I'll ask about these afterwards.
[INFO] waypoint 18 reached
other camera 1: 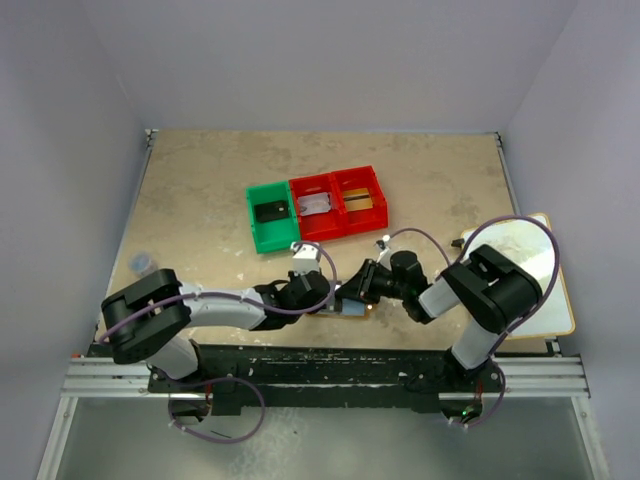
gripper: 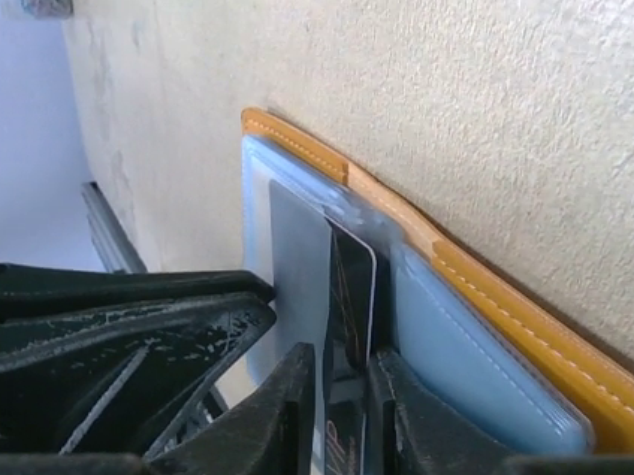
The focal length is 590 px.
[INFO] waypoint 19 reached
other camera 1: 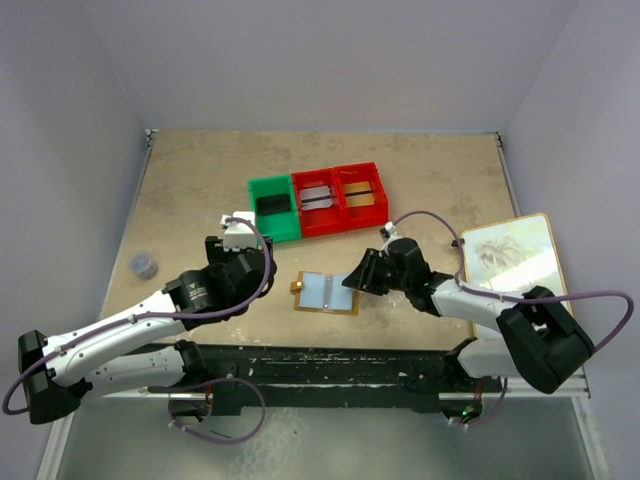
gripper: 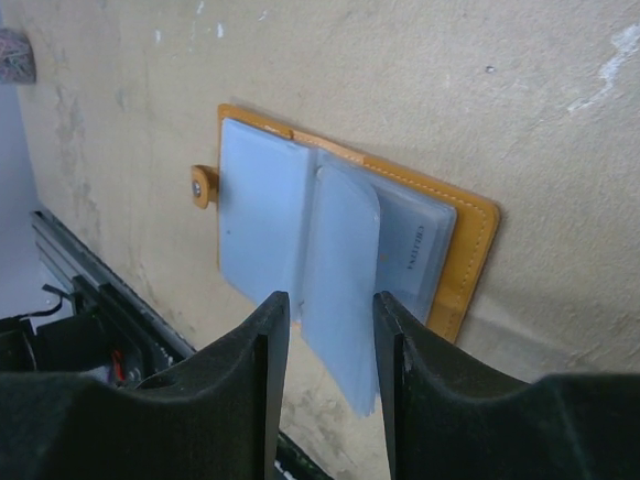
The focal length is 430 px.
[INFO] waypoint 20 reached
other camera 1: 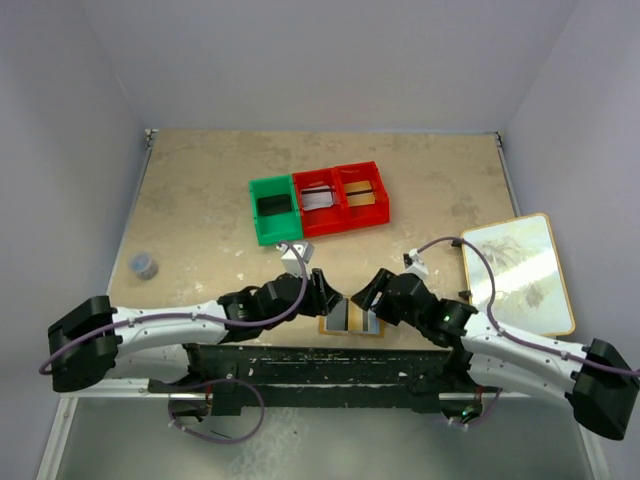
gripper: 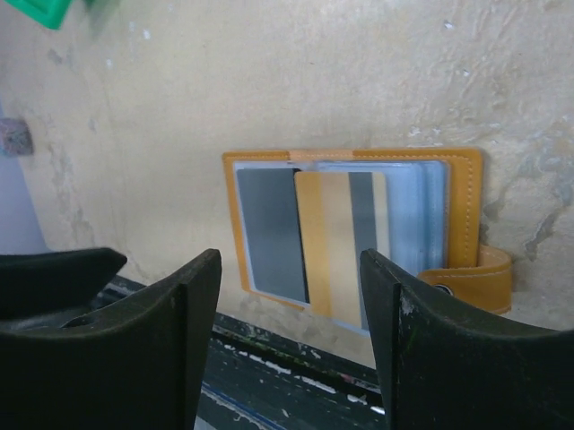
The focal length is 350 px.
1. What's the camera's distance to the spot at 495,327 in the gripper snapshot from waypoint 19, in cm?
~15.0cm
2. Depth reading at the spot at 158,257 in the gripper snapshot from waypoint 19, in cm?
~35.9cm
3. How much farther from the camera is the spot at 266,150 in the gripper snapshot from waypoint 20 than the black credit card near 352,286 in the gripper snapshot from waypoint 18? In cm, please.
8.0cm
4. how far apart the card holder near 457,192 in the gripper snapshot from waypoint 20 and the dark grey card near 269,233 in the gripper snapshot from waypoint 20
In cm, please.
~11.6cm
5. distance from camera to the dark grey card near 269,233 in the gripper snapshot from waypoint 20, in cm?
~22.5cm
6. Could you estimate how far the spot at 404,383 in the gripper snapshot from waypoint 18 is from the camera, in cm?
~10.9cm
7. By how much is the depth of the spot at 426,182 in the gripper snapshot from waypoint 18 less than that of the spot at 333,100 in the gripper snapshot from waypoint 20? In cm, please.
5.5cm
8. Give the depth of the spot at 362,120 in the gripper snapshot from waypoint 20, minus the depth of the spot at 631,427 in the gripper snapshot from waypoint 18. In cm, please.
8.9cm
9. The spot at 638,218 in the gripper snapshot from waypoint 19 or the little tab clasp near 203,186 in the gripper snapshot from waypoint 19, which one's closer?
The spot at 638,218 in the gripper snapshot from waypoint 19
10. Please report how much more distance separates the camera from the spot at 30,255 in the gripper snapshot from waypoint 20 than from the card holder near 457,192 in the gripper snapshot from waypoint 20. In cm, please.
~2.4cm
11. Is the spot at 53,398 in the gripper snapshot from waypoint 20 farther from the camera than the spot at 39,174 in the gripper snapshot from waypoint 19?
No
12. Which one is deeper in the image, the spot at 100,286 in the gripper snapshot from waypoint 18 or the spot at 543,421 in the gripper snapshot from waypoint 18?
The spot at 100,286 in the gripper snapshot from waypoint 18
